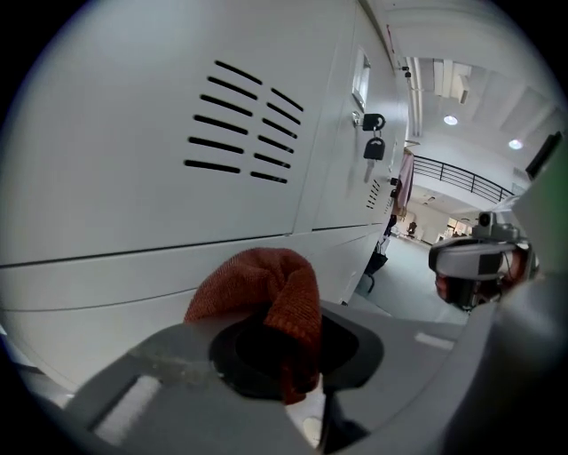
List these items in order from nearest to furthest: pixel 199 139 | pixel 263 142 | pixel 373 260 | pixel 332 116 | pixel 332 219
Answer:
pixel 199 139 → pixel 263 142 → pixel 332 116 → pixel 332 219 → pixel 373 260

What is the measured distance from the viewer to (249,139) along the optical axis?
0.208 feet

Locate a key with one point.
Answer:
[373, 143]

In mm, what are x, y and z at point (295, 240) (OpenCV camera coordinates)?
(8, 9, 122)

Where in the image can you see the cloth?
(274, 289)

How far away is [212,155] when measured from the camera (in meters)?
0.055

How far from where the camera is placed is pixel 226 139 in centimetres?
5.6

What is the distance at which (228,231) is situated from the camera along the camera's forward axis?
7.5 centimetres

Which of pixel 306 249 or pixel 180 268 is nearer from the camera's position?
pixel 180 268

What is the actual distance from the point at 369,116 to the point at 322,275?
0.226 metres

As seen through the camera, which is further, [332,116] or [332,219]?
[332,219]

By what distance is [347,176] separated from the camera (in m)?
0.151

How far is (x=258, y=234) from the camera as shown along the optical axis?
9.1 cm

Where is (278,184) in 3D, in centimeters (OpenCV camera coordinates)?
(-0.6, -3.1, 8.8)

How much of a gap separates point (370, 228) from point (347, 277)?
0.154 meters

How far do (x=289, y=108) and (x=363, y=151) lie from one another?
14.6 centimetres

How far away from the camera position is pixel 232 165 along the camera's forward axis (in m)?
0.063

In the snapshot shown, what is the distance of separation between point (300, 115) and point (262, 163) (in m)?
0.048

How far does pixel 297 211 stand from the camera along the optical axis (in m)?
0.111
